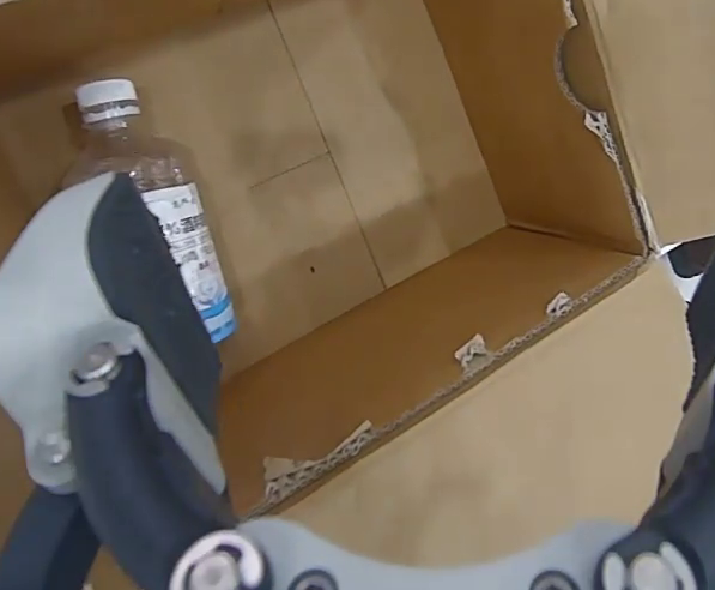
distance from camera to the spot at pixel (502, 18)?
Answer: 32.1 centimeters
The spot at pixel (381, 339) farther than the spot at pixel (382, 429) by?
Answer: 7.7 centimeters
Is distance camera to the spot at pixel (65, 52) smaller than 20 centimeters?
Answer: No
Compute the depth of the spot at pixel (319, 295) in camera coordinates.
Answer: 41.8 centimeters
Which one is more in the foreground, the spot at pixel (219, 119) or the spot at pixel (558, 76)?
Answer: The spot at pixel (558, 76)
